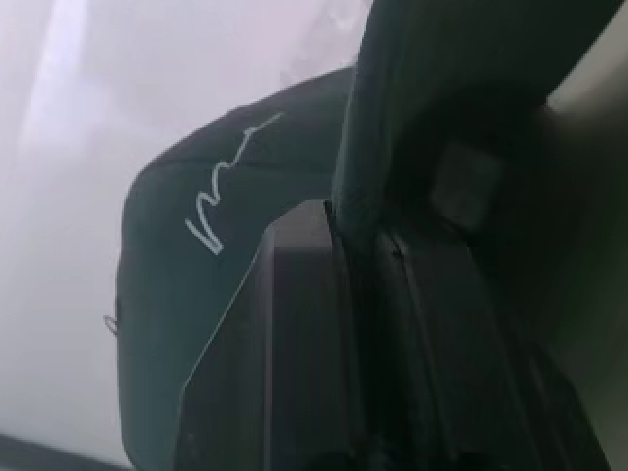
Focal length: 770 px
1. Taking 6 inches as the threshold, is the spot at pixel (444,253) beyond it from the camera? (Y/N)
N
2. Taking 2 inches as the threshold, is the spot at pixel (424,263) beyond it from the camera? (Y/N)
Y
3. Taking 2.7 inches as the threshold, is the spot at pixel (195,230) beyond it from the camera? (Y/N)
Y
4. Taking 80 inches as the threshold, is the spot at pixel (41,401) beyond it from the camera? (Y/N)
N
5. Taking 1.4 inches as the threshold, is the spot at pixel (434,429) beyond it from the camera? (Y/N)
Y
6. Taking 1 inch as the threshold, is the spot at pixel (422,403) beyond it from the camera? (Y/N)
Y
